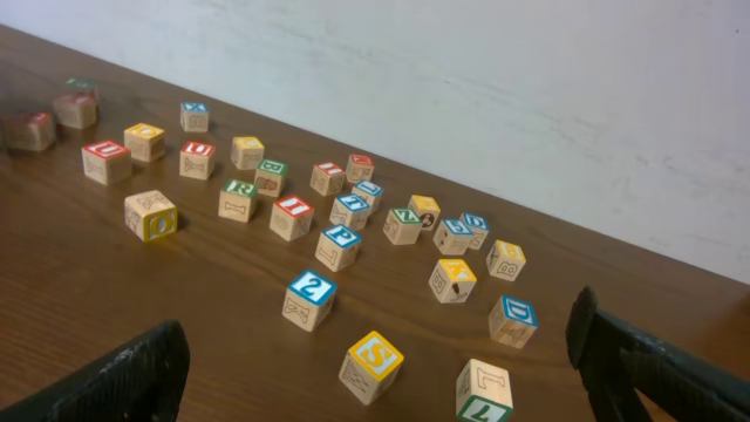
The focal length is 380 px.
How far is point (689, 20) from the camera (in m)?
0.464
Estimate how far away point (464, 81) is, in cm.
54.3
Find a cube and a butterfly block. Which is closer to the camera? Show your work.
Cube: at (311, 291), depth ~ 28.9 cm
Butterfly block: at (513, 324), depth ~ 33.2 cm
Depths: 28.9 < 33.2
Answer: cube
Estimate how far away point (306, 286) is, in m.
0.292
